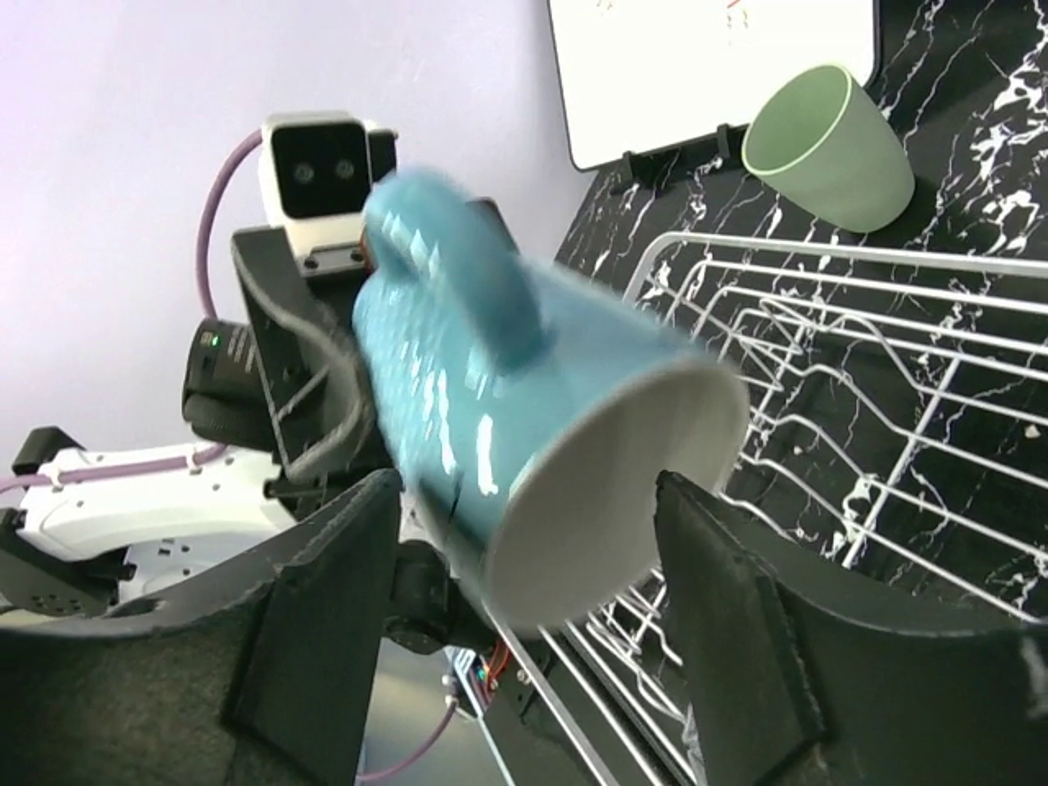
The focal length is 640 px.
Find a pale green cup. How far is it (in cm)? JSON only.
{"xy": [821, 143], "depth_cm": 38.0}
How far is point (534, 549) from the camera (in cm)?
14.6
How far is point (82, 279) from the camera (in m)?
0.676
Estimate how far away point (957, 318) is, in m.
0.383
